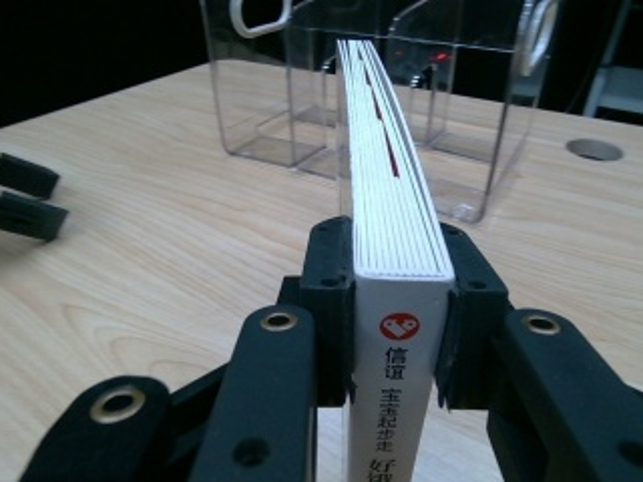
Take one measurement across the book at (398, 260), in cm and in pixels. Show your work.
Actual size ≈ 1.8 cm
Edges: (351, 261), (452, 259)
Apparent size = √((452 - 351)² + (261 - 259)²) = 101 px
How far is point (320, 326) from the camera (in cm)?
7.7
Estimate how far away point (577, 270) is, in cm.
26.4
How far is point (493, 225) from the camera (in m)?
0.304
